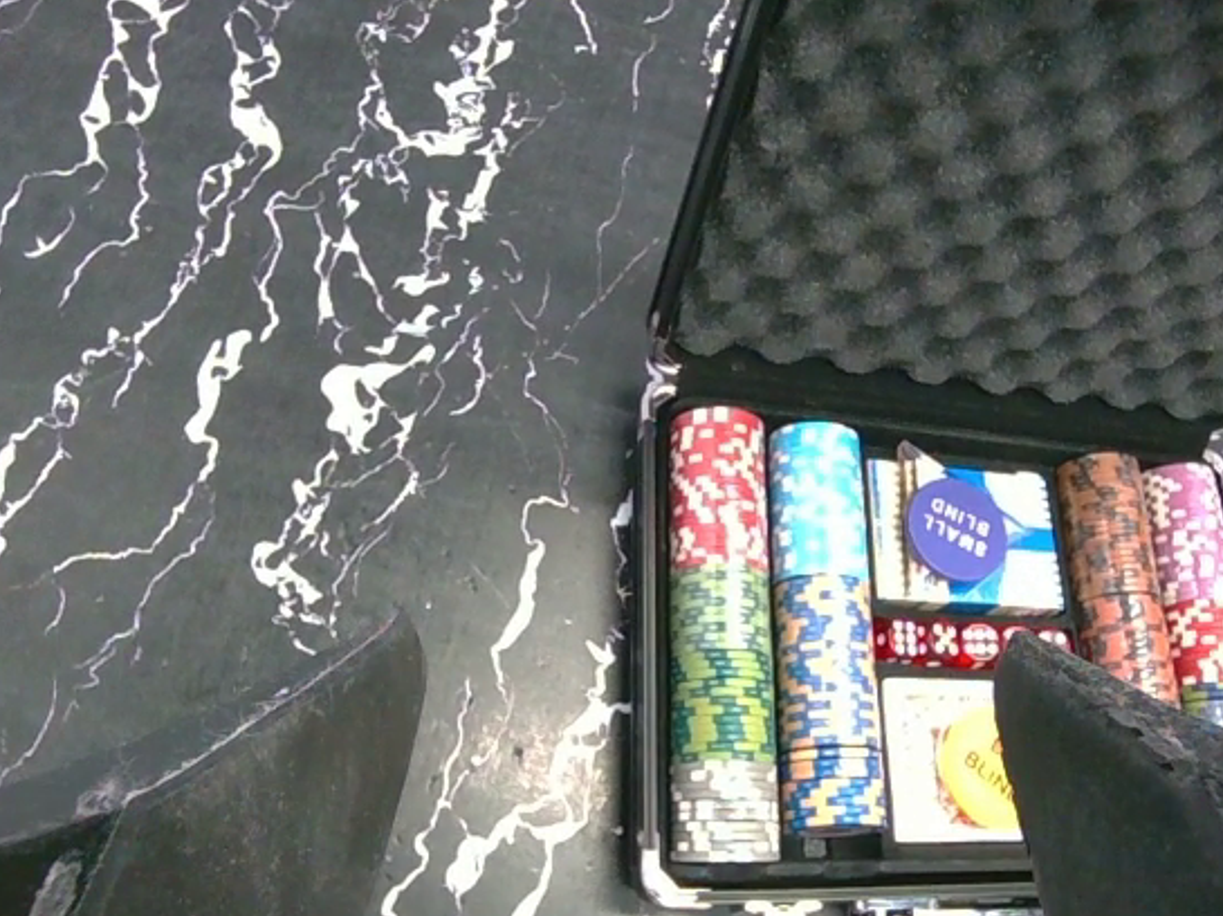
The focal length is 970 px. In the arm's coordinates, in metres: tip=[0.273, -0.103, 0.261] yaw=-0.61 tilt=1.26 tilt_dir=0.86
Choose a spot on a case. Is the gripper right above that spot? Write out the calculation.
Case: pixel (1060, 203)
Where the gripper would land: (520, 806)
Error right in the picture: about 0.166 m
Error up in the picture: about 0.205 m
Picture right, in the arm's axes = (cos(yaw), sin(yaw)) = (cos(-0.61), sin(-0.61)) = (0.820, -0.573)
Picture up, in the arm's axes = (-sin(yaw), cos(yaw)) = (0.573, 0.820)
Move = error right * picture right + error up * picture up = 0.166 * (0.820, -0.573) + 0.205 * (0.573, 0.820) = (0.254, 0.073) m
Target = tip + move = (0.273, -0.103) + (0.254, 0.073) = (0.527, -0.030) m
Distance to move = sqrt(0.254^2 + 0.073^2) = 0.264 m
Lined up (within 0.02 m)? 0.264 >= 0.02, so no
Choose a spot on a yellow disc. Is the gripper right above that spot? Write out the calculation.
Yellow disc: pixel (975, 775)
Where the gripper would land: (520, 806)
Error right in the picture: about 0.172 m
Error up in the picture: about 0.012 m
Picture right, in the arm's axes = (cos(yaw), sin(yaw)) = (cos(-0.61), sin(-0.61)) = (0.820, -0.573)
Picture up, in the arm's axes = (-sin(yaw), cos(yaw)) = (0.573, 0.820)
Move = error right * picture right + error up * picture up = 0.172 * (0.820, -0.573) + 0.012 * (0.573, 0.820) = (0.148, -0.089) m
Target = tip + move = (0.273, -0.103) + (0.148, -0.089) = (0.421, -0.192) m
Distance to move = sqrt(0.148^2 + (-0.089)^2) = 0.173 m
Lined up (within 0.02 m)? 0.173 >= 0.02, so no
